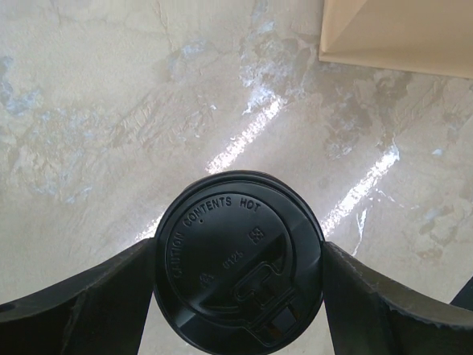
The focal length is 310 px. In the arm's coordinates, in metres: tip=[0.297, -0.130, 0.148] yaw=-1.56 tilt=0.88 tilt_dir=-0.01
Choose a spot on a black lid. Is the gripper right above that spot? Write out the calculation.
Black lid: pixel (238, 273)
Where the gripper would land: (237, 247)
Error right in the picture ≈ 0.001 m
Error up in the picture ≈ -0.010 m
Picture right, in the arm's axes = (cos(yaw), sin(yaw)) = (cos(-1.56), sin(-1.56)) = (0.011, -1.000)
Picture up, in the arm's axes = (-sin(yaw), cos(yaw)) = (1.000, 0.011)
Move = error right × picture right + error up × picture up = 0.001 × (0.011, -1.000) + (-0.010) × (1.000, 0.011) = (-0.010, -0.001) m
Target = tip + move = (0.297, -0.130) + (-0.010, -0.001) = (0.287, -0.131) m
Distance to move = √((-0.010)² + (-0.001)²) = 0.010 m
Lined up (within 0.02 m)? 0.010 < 0.02, so yes
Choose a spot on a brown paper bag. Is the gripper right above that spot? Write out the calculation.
Brown paper bag: pixel (456, 38)
Where the gripper would land: (237, 247)
Error right in the picture ≈ 0.159 m
Error up in the picture ≈ 0.145 m
Picture right, in the arm's axes = (cos(yaw), sin(yaw)) = (cos(-1.56), sin(-1.56)) = (0.011, -1.000)
Picture up, in the arm's axes = (-sin(yaw), cos(yaw)) = (1.000, 0.011)
Move = error right × picture right + error up × picture up = 0.159 × (0.011, -1.000) + 0.145 × (1.000, 0.011) = (0.147, -0.157) m
Target = tip + move = (0.297, -0.130) + (0.147, -0.157) = (0.444, -0.287) m
Distance to move = √(0.147² + (-0.157)²) = 0.215 m
Lined up (within 0.02 m)? 0.215 ≥ 0.02, so no
